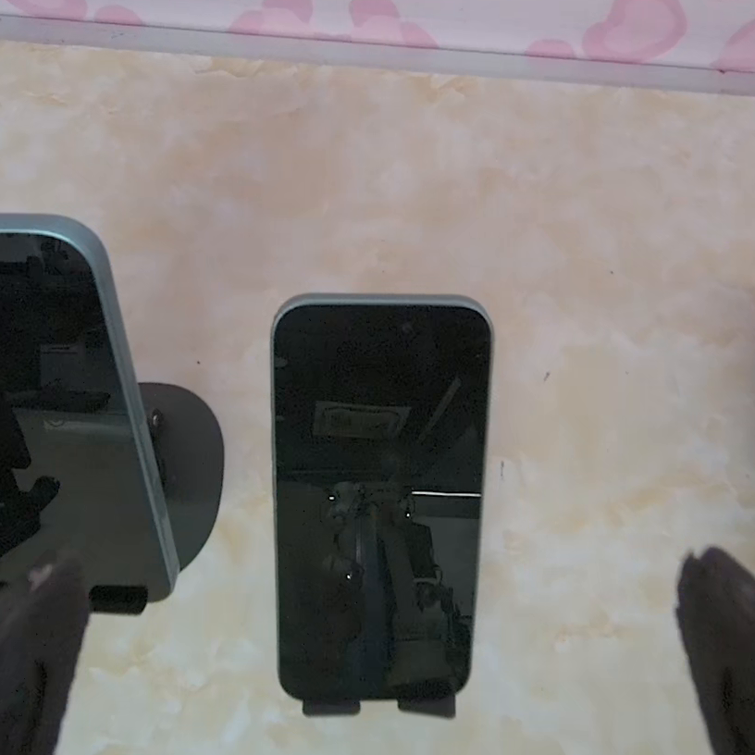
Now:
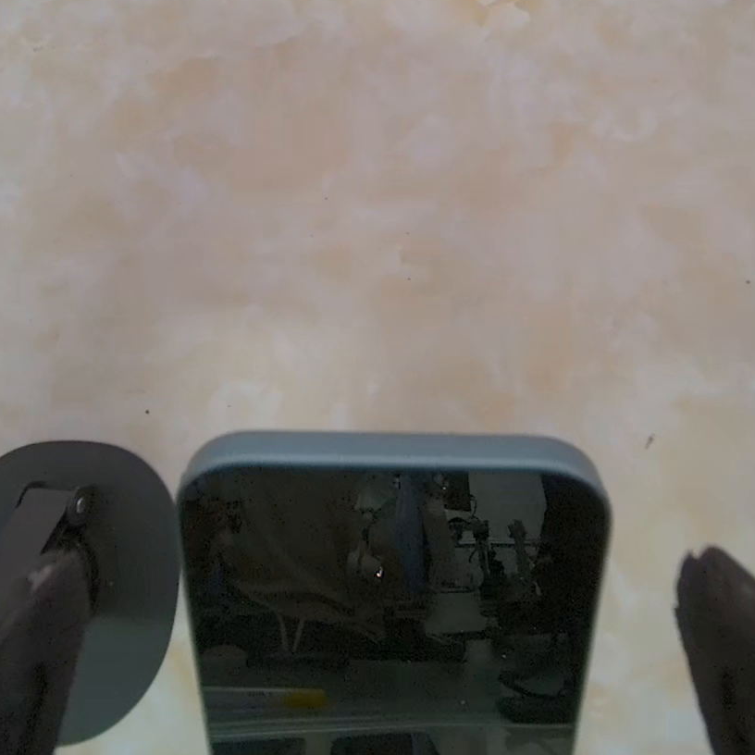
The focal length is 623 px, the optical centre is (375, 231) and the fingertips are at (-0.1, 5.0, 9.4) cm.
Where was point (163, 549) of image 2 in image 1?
[212, 451]
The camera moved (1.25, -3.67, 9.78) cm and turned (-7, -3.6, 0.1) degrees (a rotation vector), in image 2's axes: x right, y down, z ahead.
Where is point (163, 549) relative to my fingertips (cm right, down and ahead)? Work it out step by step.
Same point in image 1: (212, 451)
Lens distortion: small
Corrected for the turn = (212, 451) rotated by (7, 3.6, -0.1) degrees = (258, 366)
Parallax in y = 366 - 549 = -183 px
Pixels from centre = 366 - 231 = 135 px
Depth = (focal length * move down - pixels from centre * move ahead) / parallax = (623 * (-3.67) - 135 * 9.78) / (-183) = (-2286.41 - 1320.3) / (-183) = -3606.71 / (-183) = 19.7 cm
Right of the camera: about -6.7 cm
Down from the camera: about 9.4 cm
From the fingertips = (right, down, depth) - fingertips = (-6.7, 9.4, 19.7) - (-0.1, 5.0, 9.4) = (-6.6, 4.4, 10.3) cm
Between the fingers? no
